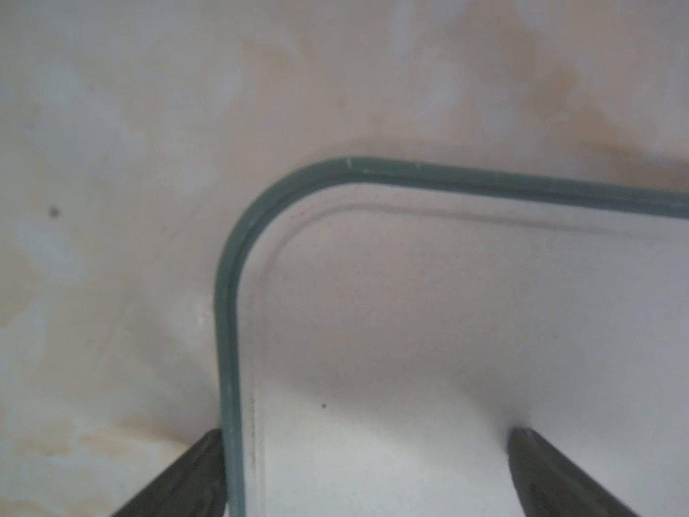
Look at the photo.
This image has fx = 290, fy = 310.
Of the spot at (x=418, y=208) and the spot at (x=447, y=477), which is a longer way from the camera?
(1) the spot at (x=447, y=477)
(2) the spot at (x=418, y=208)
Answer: (1) the spot at (x=447, y=477)
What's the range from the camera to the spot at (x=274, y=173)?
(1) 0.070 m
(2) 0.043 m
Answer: (1) 0.070 m
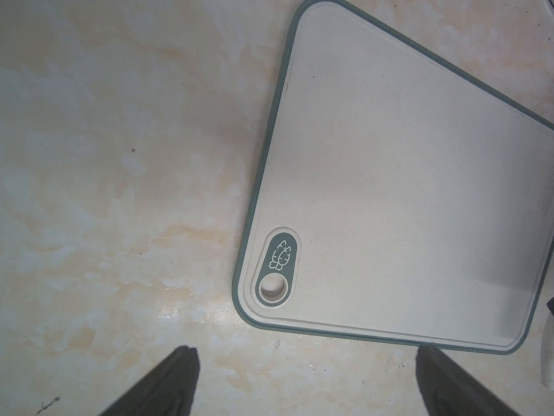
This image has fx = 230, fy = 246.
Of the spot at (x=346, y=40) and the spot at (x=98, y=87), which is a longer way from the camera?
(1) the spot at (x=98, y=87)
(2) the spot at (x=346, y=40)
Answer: (2) the spot at (x=346, y=40)
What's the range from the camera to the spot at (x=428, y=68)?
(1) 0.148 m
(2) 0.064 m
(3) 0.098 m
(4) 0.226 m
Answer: (4) 0.226 m
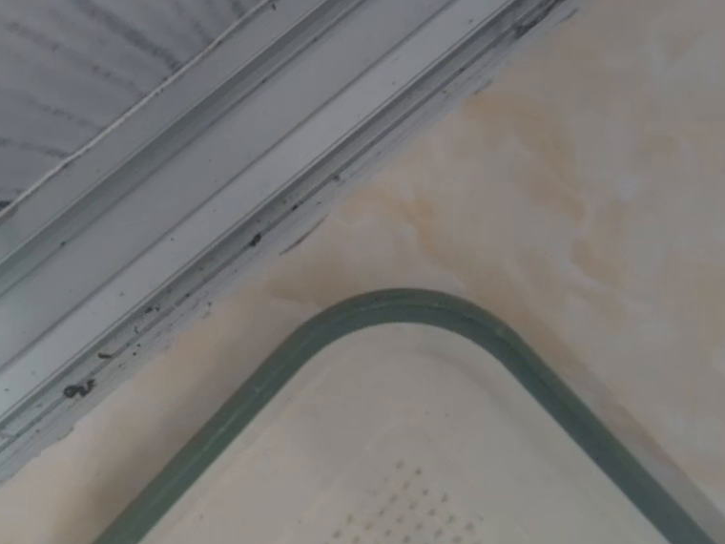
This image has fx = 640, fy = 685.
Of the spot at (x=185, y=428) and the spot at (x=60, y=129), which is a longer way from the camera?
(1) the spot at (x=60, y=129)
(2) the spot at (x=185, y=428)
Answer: (1) the spot at (x=60, y=129)
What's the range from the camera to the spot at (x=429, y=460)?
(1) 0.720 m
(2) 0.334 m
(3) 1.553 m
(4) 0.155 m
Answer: (4) 0.155 m
